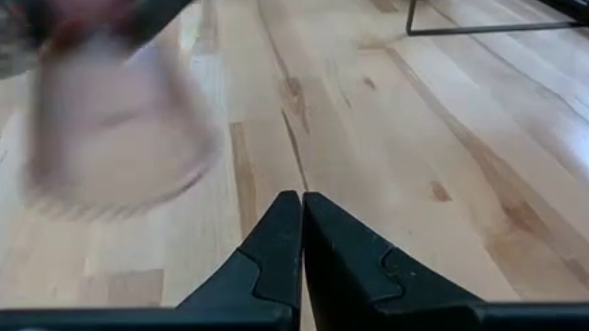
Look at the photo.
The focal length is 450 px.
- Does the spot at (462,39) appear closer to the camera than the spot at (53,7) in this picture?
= No.
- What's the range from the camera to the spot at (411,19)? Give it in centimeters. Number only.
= 48.9
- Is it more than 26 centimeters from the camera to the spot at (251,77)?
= Yes.
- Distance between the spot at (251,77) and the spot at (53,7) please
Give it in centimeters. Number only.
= 29.2
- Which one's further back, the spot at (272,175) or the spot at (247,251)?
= spot at (272,175)
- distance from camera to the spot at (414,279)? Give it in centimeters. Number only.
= 6.7
